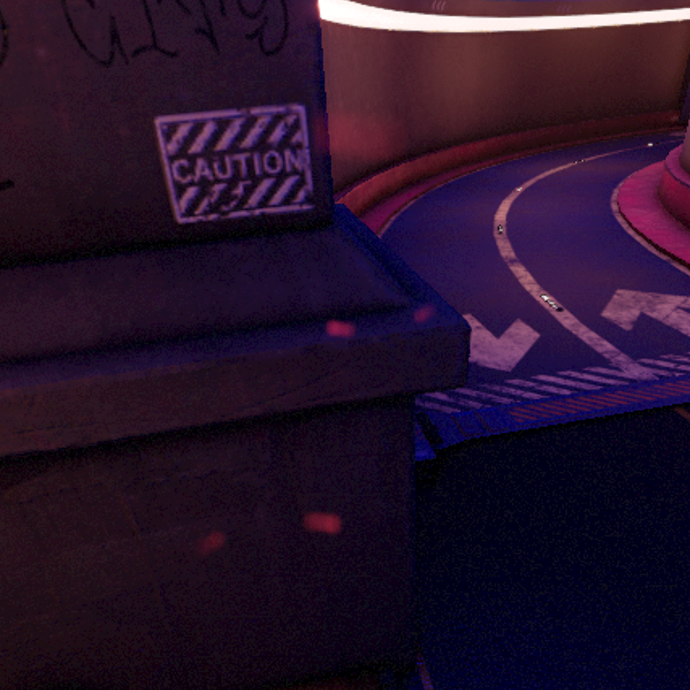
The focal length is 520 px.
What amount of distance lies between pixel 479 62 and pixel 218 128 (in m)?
40.0

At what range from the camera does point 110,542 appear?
382cm

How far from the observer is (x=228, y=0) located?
3.07 meters

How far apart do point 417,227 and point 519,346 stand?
12498 mm

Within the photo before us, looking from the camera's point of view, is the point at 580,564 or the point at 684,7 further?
the point at 684,7

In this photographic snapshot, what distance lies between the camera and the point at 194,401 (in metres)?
3.18

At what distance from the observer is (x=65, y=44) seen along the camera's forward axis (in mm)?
2996

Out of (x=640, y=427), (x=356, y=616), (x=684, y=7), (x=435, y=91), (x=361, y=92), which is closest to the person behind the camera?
(x=356, y=616)

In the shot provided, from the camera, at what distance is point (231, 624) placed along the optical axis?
444 centimetres

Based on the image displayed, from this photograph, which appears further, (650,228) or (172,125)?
(650,228)

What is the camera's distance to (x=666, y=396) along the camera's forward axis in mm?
9763

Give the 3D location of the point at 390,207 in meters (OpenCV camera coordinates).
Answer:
(2.24, -6.69, 27.21)

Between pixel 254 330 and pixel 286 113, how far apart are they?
1313 millimetres

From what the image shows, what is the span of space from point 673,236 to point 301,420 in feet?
64.3

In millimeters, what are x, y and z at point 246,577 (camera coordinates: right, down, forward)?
(-856, 2026, 4235)

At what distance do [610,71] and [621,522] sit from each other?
4901cm

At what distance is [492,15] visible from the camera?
37.1 metres

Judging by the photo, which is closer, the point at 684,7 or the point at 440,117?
the point at 440,117

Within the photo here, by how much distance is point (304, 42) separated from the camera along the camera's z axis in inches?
127

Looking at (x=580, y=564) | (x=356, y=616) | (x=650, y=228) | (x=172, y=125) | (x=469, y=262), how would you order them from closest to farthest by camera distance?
(x=172, y=125) < (x=356, y=616) < (x=580, y=564) < (x=469, y=262) < (x=650, y=228)

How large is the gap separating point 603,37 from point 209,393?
52.0 meters

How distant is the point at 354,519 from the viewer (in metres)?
4.19

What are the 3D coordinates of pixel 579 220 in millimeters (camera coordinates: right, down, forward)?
(9656, -4960, 22483)
